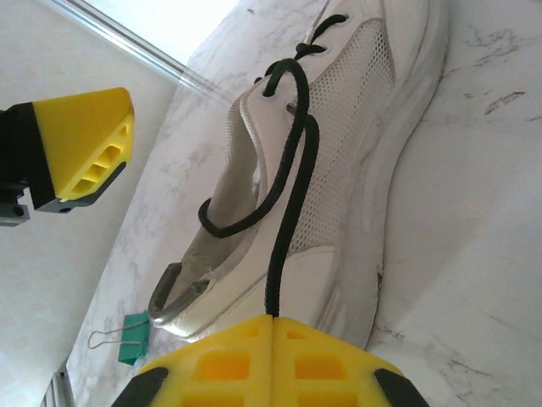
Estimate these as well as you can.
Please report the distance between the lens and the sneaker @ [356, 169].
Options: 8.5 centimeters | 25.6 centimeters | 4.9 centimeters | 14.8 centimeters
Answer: 14.8 centimeters
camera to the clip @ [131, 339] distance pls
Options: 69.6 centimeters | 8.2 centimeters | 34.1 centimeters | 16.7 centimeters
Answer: 34.1 centimeters
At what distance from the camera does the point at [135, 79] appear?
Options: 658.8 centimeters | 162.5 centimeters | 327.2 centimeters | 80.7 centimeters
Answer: 80.7 centimeters
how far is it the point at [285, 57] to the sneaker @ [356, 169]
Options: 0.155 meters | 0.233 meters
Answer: 0.233 meters
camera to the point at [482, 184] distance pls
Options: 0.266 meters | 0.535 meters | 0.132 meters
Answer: 0.132 meters
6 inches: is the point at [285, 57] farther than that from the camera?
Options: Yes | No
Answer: Yes
